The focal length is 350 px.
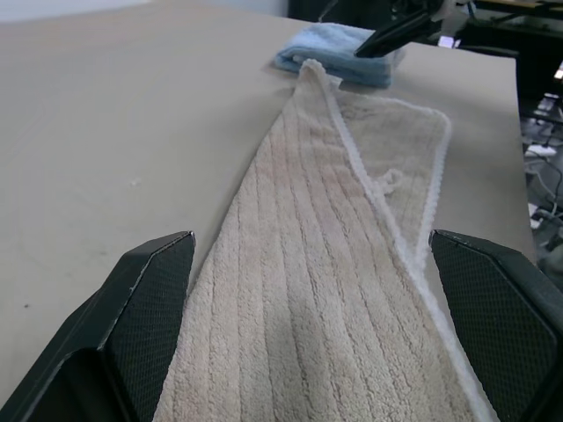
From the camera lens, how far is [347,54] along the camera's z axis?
1.420 feet

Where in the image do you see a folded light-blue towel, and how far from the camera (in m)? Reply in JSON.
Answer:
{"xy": [338, 52], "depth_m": 0.437}

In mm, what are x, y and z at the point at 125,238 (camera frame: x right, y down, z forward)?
(-89, 14, 196)

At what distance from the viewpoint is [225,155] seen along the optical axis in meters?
0.28

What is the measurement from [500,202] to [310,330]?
7.42 inches

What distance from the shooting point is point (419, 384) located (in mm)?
137

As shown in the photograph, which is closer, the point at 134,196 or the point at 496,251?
the point at 496,251

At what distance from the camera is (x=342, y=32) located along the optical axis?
1.611 ft

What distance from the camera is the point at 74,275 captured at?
17.5 cm

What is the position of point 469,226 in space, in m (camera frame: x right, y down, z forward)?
(0.123, 0.008, 0.224)

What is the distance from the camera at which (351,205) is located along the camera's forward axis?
0.22 metres

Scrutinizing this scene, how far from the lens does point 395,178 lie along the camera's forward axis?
0.831ft

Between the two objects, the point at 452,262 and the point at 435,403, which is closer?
the point at 452,262

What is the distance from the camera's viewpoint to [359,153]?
0.914 ft

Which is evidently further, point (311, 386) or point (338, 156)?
point (338, 156)

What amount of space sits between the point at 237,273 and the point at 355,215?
0.08m

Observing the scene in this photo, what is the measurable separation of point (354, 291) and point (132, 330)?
12.5cm

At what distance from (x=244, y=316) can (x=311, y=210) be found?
0.283ft
